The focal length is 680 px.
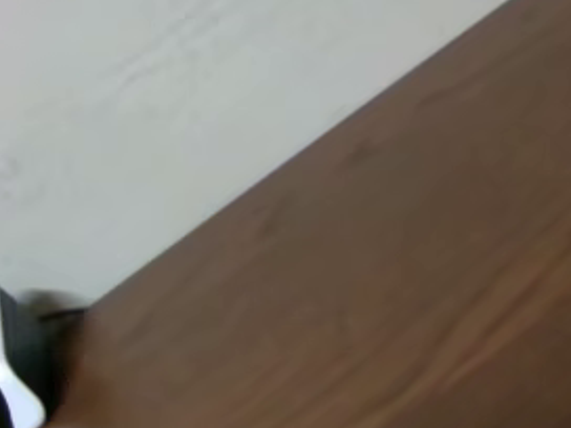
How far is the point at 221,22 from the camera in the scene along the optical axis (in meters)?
0.566

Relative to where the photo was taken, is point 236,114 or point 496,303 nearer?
point 496,303

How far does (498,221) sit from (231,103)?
28.9 cm

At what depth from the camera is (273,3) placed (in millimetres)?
566

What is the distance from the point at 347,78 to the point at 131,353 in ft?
0.959

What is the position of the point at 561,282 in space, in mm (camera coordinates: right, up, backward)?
(133, -33, -318)

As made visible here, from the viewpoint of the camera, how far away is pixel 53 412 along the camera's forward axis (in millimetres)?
537

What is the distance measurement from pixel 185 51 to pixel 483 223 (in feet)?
0.995

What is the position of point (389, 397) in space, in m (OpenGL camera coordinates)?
(0.052, -0.090, -0.335)

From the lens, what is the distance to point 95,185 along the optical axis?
1.985 ft

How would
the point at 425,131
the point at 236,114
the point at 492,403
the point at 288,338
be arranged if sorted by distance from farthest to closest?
the point at 236,114 → the point at 425,131 → the point at 288,338 → the point at 492,403

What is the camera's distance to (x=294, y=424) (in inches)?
14.32

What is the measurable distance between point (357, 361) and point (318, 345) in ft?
0.124

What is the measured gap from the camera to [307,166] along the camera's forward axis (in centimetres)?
59.3

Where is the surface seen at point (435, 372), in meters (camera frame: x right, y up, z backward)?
(0.073, -0.077, -0.328)

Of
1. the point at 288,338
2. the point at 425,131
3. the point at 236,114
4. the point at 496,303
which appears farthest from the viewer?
the point at 236,114

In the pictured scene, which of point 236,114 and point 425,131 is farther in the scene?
point 236,114

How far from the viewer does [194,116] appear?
594mm

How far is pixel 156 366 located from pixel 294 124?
242 mm

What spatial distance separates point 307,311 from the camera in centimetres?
43.4

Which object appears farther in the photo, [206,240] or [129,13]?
[206,240]

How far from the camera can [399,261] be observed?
411mm

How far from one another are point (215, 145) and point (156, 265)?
0.121 meters
